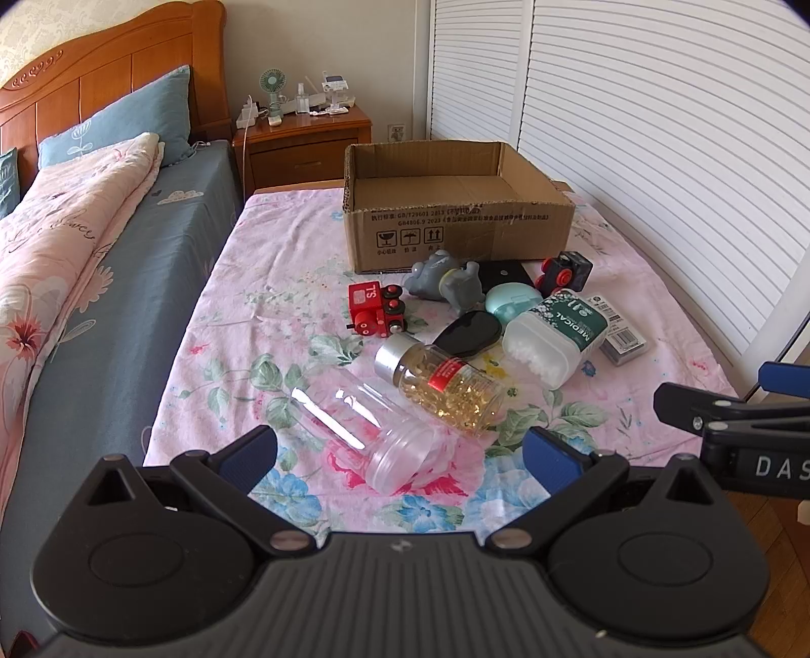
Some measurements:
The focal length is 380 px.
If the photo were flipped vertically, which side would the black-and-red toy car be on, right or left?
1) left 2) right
2
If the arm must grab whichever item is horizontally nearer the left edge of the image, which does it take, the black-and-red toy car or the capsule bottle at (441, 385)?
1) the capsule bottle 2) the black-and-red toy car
1
